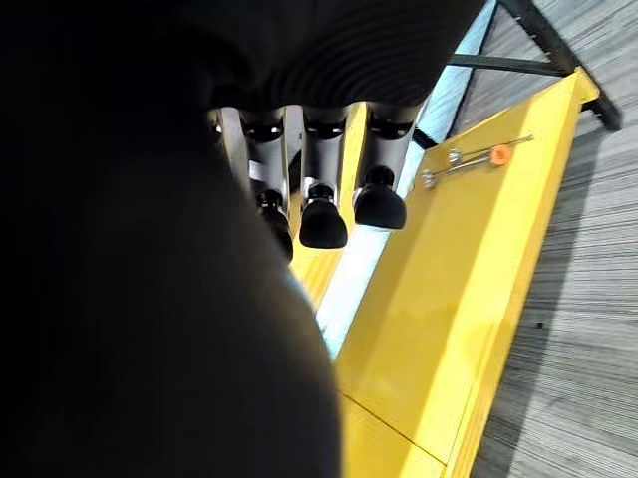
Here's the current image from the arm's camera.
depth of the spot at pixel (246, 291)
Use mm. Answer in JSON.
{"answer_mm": 55}

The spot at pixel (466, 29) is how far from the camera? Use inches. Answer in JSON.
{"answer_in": 3}

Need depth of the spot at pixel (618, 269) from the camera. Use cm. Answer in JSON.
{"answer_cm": 57}

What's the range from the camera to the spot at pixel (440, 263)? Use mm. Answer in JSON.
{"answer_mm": 691}

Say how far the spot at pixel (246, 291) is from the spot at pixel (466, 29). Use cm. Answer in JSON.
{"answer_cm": 7}

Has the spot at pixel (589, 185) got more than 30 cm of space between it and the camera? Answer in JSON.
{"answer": true}

